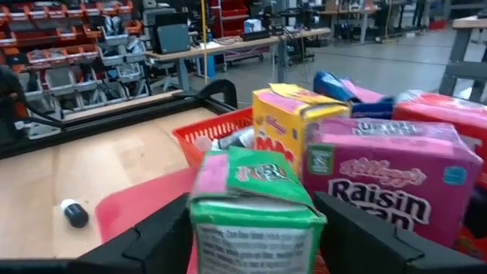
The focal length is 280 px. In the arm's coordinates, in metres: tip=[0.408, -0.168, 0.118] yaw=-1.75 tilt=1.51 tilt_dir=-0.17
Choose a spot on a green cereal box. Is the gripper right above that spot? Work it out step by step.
Green cereal box: at (254, 244)
Where the gripper would land: (252, 202)
Error right in the image ≈ -0.002 m
Error up in the image ≈ -0.029 m
Image right, in the arm's axes = (cos(yaw), sin(yaw)) = (cos(-1.75), sin(-1.75)) = (-0.178, -0.984)
Image up, in the arm's axes = (-sin(yaw), cos(yaw)) = (0.984, -0.178)
Move = error right · image right + error up · image up = -0.002 · (-0.178, -0.984) + (-0.029) · (0.984, -0.178) = (-0.028, 0.007) m
New position = tip + move = (0.408, -0.168) + (-0.028, 0.007) = (0.380, -0.161) m
Distance to move = √((-0.028)² + 0.007²) = 0.029 m
Lined up (within 0.02 m)? 0.029 ≥ 0.02, so no
